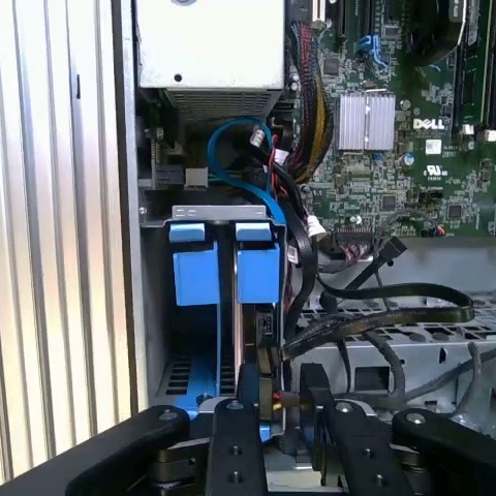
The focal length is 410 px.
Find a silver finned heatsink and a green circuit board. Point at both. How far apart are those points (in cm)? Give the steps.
Silver finned heatsink: at (367, 121), depth ≈ 31.8 cm
Green circuit board: at (453, 176), depth ≈ 33.6 cm
Gap in the image plane ≈ 8.6 cm
Depth gap = 33.6 − 31.8 = 1.8 cm
Total distance = √(gap in the image plane² + depth gap²) = √(8.6² + 1.8²) = 8.8 cm
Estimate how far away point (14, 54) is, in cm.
31.6
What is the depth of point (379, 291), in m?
0.340
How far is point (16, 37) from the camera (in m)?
0.315
